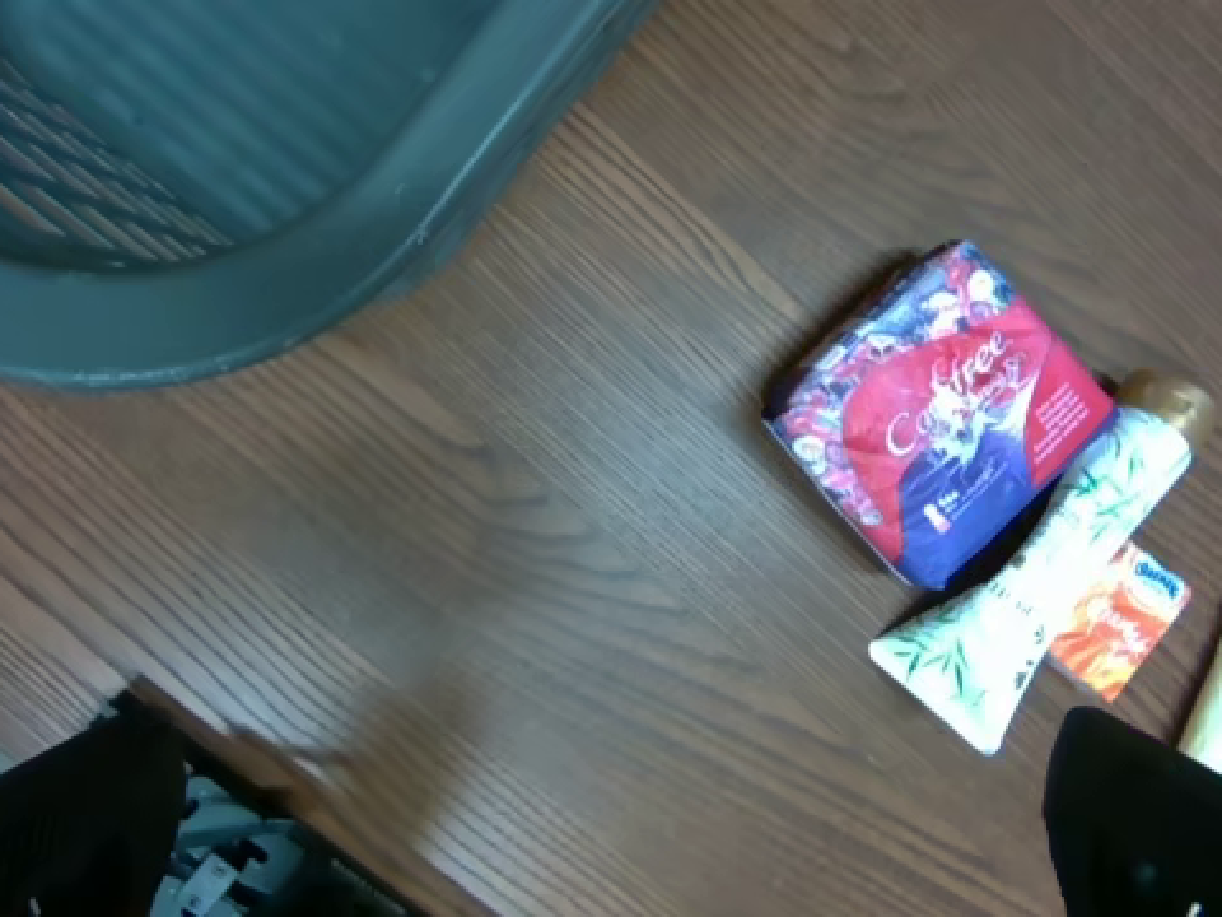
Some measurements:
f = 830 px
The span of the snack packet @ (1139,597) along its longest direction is 7.4 centimetres.
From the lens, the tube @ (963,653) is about 40.3 centimetres away.
